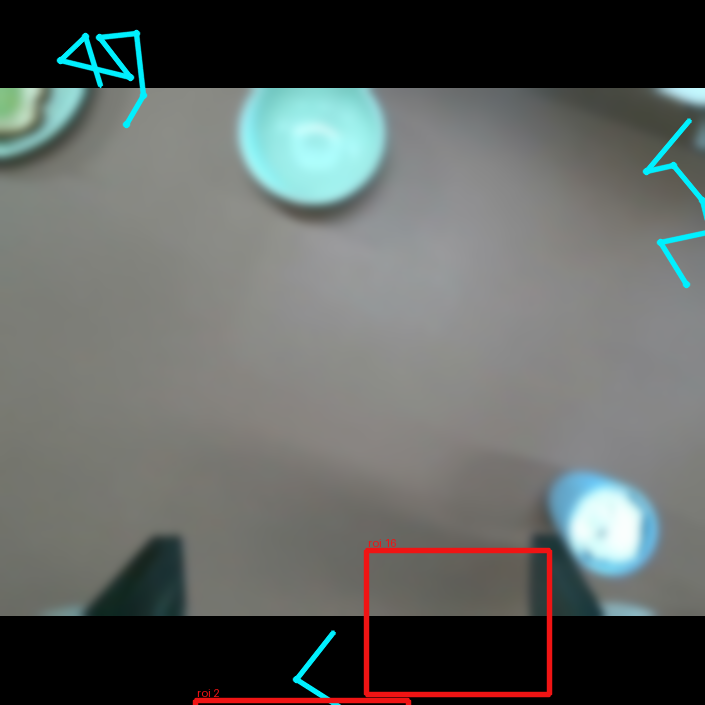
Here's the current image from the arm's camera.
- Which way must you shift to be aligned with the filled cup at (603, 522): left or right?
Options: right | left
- right
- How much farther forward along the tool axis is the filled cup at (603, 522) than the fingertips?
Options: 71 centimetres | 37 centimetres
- 37 centimetres
